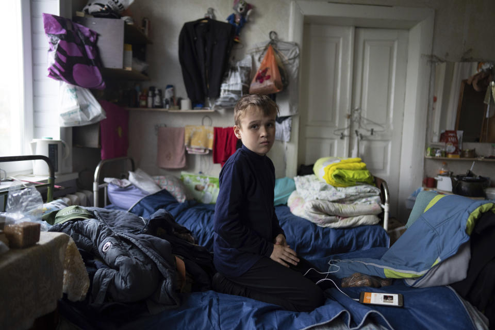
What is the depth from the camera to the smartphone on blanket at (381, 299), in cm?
113.2
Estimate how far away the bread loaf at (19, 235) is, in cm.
74.4
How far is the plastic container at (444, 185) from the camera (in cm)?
283.8
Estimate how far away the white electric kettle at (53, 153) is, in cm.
208.4
